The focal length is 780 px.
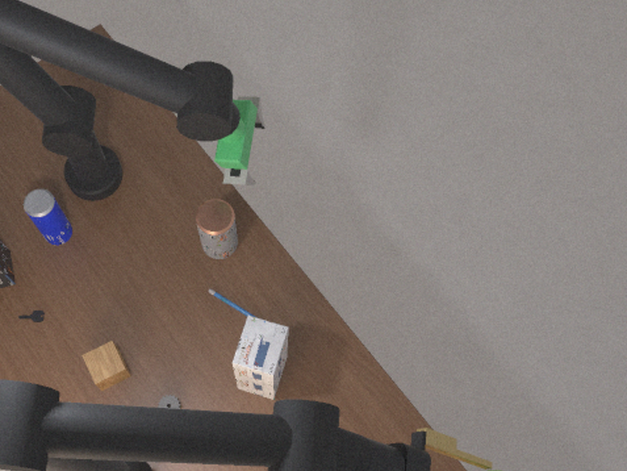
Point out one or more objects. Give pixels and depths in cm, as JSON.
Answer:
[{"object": "block", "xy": [107, 366], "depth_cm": 127.0}, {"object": "can", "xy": [47, 216], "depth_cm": 129.8}]

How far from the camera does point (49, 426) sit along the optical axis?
0.699m

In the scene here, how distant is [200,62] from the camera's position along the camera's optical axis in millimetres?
1143

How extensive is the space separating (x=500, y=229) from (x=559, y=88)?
1.689 ft

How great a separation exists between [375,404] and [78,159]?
66.1 cm

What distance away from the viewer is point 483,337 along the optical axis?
2173 mm

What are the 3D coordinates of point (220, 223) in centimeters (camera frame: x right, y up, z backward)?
(-15.6, 2.1, -130.7)

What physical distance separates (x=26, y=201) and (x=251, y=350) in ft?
1.554

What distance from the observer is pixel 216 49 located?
2.501 meters

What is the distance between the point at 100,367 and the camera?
1268 millimetres

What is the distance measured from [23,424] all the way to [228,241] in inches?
27.21

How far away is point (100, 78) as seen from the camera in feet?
3.536

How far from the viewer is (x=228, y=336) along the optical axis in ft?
4.451

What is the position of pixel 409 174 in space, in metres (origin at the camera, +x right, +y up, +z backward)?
(0.281, 0.179, -2.357)

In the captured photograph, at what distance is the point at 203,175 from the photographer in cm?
147.5
